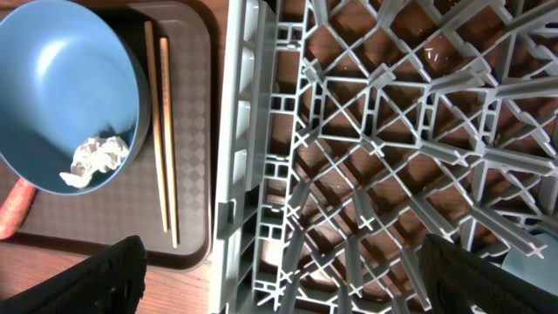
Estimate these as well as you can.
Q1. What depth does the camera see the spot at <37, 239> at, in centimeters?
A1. 38.7 centimeters

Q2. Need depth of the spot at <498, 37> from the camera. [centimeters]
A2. 24.1 centimeters

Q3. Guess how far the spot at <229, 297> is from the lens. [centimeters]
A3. 25.3 centimeters

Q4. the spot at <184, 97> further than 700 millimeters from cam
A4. No

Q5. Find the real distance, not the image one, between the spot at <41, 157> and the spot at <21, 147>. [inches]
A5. 0.9 inches

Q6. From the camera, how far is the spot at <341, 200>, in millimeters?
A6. 294 millimeters

